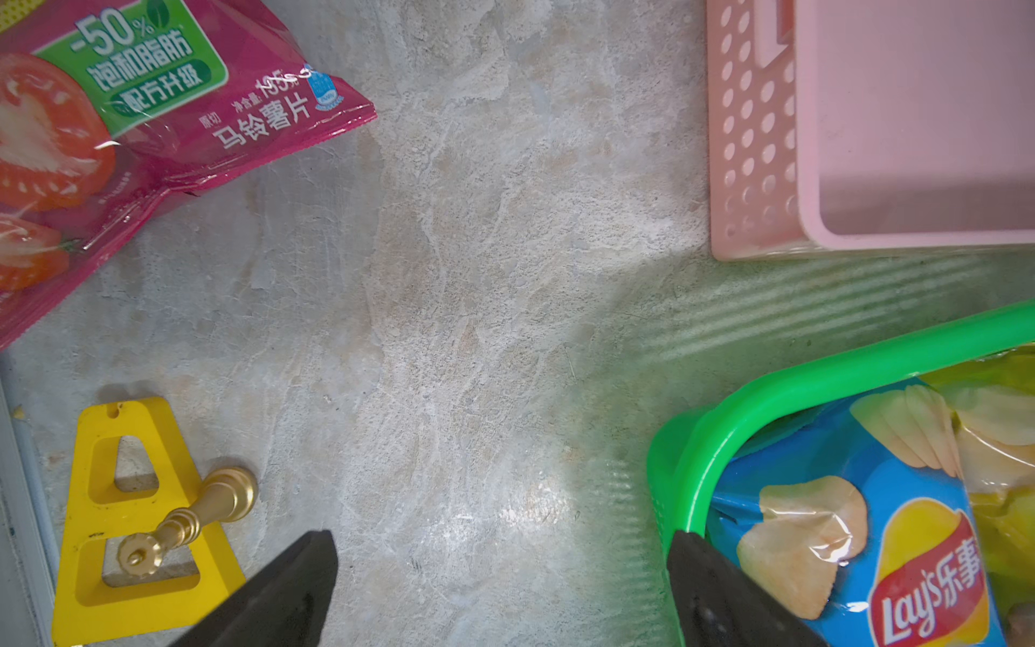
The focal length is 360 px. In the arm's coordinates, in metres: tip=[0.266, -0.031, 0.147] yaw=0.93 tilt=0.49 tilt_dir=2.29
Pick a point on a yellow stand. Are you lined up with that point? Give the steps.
Yellow stand: pixel (98, 612)
Going straight down, the gripper lands at: (481, 420)
Error right in the picture ≈ -0.213 m
Error up in the picture ≈ -0.093 m
Picture right, in the arm's axes = (cos(yaw), sin(yaw)) = (cos(0.93), sin(0.93)) = (0.598, 0.802)
Picture up, in the arm's axes = (-sin(yaw), cos(yaw)) = (-0.802, 0.598)
Move = error right · picture right + error up · picture up = -0.213 · (0.598, 0.802) + (-0.093) · (-0.802, 0.598) = (-0.053, -0.226) m
Target = tip + move = (0.266, -0.031) + (-0.053, -0.226) = (0.213, -0.257) m
Distance to move = √((-0.053)² + (-0.226)²) = 0.232 m
Lined up (within 0.02 m)? 0.232 ≥ 0.02, so no
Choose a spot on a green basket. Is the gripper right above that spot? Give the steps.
Green basket: pixel (695, 446)
Going straight down, the gripper lands at: (481, 420)
Error right in the picture ≈ 0.083 m
Error up in the picture ≈ 0.008 m (as if seen from straight overhead; perspective puts the point's pixel below the landing spot)
Picture right, in the arm's axes = (cos(yaw), sin(yaw)) = (cos(0.93), sin(0.93)) = (0.598, 0.802)
Picture up, in the arm's axes = (-sin(yaw), cos(yaw)) = (-0.802, 0.598)
Move = error right · picture right + error up · picture up = 0.083 · (0.598, 0.802) + 0.008 · (-0.802, 0.598) = (0.043, 0.071) m
Target = tip + move = (0.266, -0.031) + (0.043, 0.071) = (0.309, 0.040) m
Distance to move = √(0.043² + 0.071²) = 0.083 m
Lined up (within 0.02 m)? 0.083 ≥ 0.02, so no
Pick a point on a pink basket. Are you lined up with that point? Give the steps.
Pink basket: pixel (871, 104)
Going straight down, the gripper lands at: (481, 420)
Error right in the picture ≈ 0.261 m
Error up in the picture ≈ 0.196 m
Picture right, in the arm's axes = (cos(yaw), sin(yaw)) = (cos(0.93), sin(0.93)) = (0.598, 0.802)
Picture up, in the arm's axes = (-sin(yaw), cos(yaw)) = (-0.802, 0.598)
Move = error right · picture right + error up · picture up = 0.261 · (0.598, 0.802) + 0.196 · (-0.802, 0.598) = (-0.001, 0.327) m
Target = tip + move = (0.266, -0.031) + (-0.001, 0.327) = (0.265, 0.296) m
Distance to move = √((-0.001)² + 0.327²) = 0.327 m
Lined up (within 0.02 m)? 0.327 ≥ 0.02, so no
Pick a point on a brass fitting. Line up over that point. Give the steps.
Brass fitting: pixel (224, 502)
Going straight down, the gripper lands at: (481, 420)
Error right in the picture ≈ -0.142 m
Error up in the picture ≈ -0.035 m
Picture right, in the arm's axes = (cos(yaw), sin(yaw)) = (cos(0.93), sin(0.93)) = (0.598, 0.802)
Picture up, in the arm's axes = (-sin(yaw), cos(yaw)) = (-0.802, 0.598)
Move = error right · picture right + error up · picture up = -0.142 · (0.598, 0.802) + (-0.035) · (-0.802, 0.598) = (-0.057, -0.135) m
Target = tip + move = (0.266, -0.031) + (-0.057, -0.135) = (0.209, -0.166) m
Distance to move = √((-0.057)² + (-0.135)²) = 0.147 m
Lined up before moving (within 0.02 m)? 0.147 ≥ 0.02, so no
